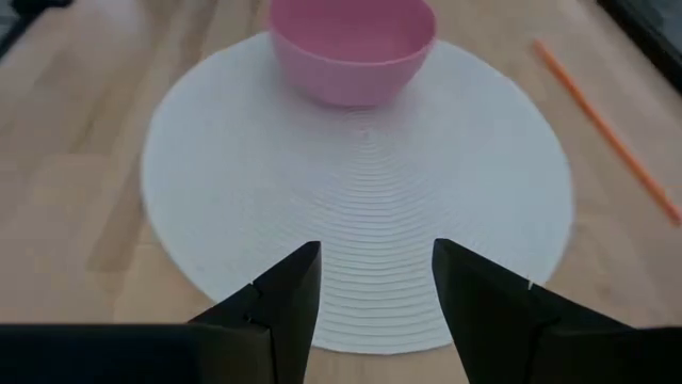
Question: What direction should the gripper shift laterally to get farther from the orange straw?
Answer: left

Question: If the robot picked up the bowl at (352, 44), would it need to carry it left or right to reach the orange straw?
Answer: right

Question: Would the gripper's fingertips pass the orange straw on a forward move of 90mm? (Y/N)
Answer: N

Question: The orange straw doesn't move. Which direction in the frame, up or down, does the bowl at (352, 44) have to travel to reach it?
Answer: down

